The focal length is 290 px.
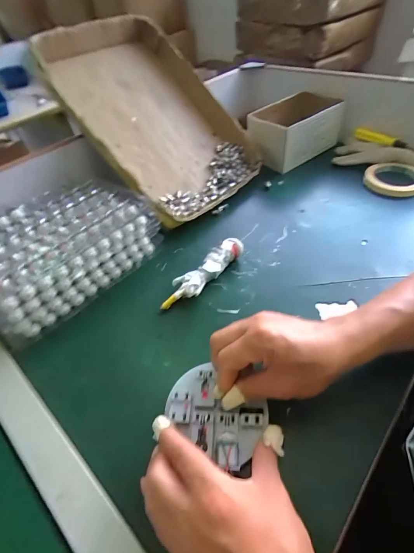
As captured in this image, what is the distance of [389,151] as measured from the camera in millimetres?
598

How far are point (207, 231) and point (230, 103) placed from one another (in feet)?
1.702

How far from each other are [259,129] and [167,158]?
199 mm

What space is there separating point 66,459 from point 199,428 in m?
0.137

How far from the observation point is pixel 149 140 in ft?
1.802

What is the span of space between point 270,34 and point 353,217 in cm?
134.7

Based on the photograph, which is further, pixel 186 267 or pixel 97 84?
pixel 97 84

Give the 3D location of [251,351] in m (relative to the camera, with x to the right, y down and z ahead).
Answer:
(0.040, 0.068, 0.267)

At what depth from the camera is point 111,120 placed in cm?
53.0

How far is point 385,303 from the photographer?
30.2 centimetres

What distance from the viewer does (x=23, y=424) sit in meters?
0.318

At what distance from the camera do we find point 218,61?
231.8 centimetres

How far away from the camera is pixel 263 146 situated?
24.14 inches

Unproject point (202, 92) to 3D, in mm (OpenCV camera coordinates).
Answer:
(-8, -367, 585)

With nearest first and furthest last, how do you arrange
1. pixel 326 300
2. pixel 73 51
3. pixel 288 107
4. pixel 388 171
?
pixel 326 300
pixel 73 51
pixel 388 171
pixel 288 107

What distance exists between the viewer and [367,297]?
39.9 centimetres

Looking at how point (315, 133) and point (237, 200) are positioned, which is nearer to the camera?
point (237, 200)

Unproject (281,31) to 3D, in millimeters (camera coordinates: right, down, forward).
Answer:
(347, -1141, 1365)

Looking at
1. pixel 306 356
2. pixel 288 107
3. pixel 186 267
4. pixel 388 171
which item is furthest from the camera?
pixel 288 107

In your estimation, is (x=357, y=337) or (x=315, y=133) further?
(x=315, y=133)

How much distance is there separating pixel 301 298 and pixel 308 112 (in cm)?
52.7

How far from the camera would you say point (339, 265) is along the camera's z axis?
0.442 metres

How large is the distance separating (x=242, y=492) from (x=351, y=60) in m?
2.066
